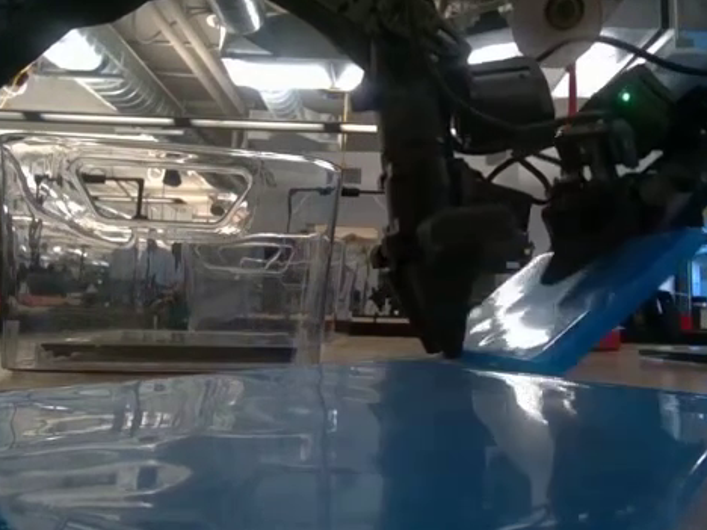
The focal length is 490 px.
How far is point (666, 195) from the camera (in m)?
0.372
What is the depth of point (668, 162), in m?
0.395
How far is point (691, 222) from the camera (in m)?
0.389
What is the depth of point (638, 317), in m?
0.412
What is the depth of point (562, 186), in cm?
42.4
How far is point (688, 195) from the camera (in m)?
0.377
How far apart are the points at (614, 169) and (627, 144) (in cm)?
3.8
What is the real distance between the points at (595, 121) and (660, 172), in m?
0.081
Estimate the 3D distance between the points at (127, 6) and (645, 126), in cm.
45.0
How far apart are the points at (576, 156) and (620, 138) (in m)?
0.059
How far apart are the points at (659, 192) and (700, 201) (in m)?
0.040
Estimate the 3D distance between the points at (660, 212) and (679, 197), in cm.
2.9
